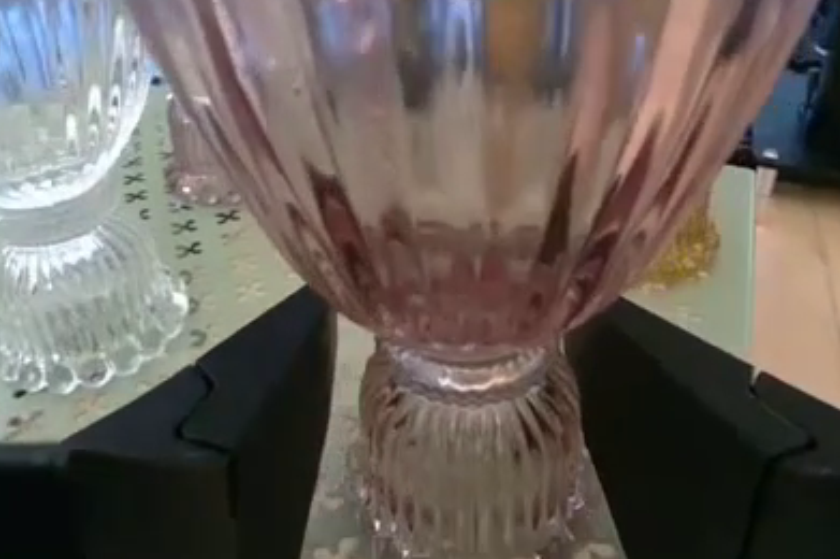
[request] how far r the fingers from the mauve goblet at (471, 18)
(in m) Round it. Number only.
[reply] 0.07
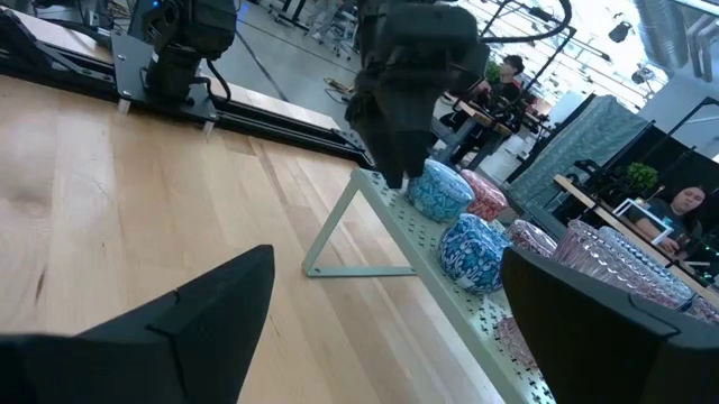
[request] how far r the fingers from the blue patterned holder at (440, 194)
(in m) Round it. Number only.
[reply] 0.24
